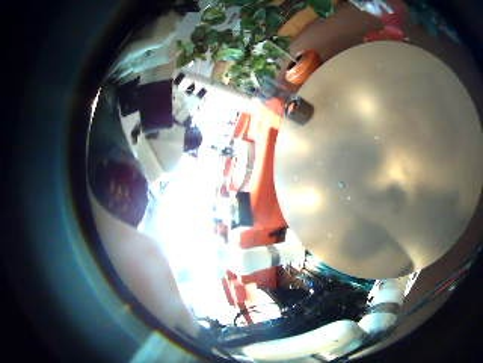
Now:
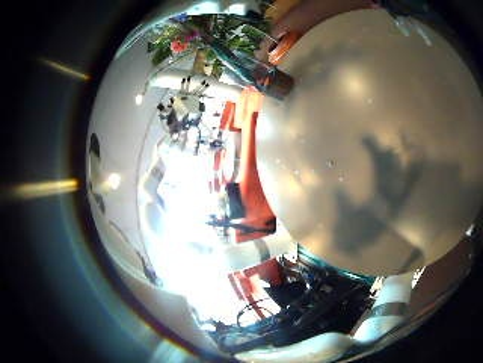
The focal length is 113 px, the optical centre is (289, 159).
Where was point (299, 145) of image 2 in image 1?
[316, 167]
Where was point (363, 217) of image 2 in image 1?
[366, 230]
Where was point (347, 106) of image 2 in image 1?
[360, 138]
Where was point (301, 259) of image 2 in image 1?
[306, 267]
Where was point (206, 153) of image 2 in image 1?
[216, 159]
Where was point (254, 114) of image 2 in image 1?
[271, 129]
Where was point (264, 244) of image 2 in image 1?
[276, 250]
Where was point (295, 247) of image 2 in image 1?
[303, 255]
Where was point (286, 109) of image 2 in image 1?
[305, 133]
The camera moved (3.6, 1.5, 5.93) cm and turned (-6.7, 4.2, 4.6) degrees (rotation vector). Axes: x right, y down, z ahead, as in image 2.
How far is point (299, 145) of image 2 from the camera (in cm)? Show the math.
Match in image 1: (316, 167)
Lens distortion: small
Corrected for the turn = (316, 167) rotated by (6.7, -4.2, -4.6) degrees = (307, 152)
Disparity in x = 307 - 299 = 8 px, too small to triangulate
Estimated depth ~ 34.5 cm
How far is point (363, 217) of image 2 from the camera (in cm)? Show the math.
Match in image 1: (366, 230)
Lens distortion: too large to triangulate
Estimated depth ~ 19.3 cm
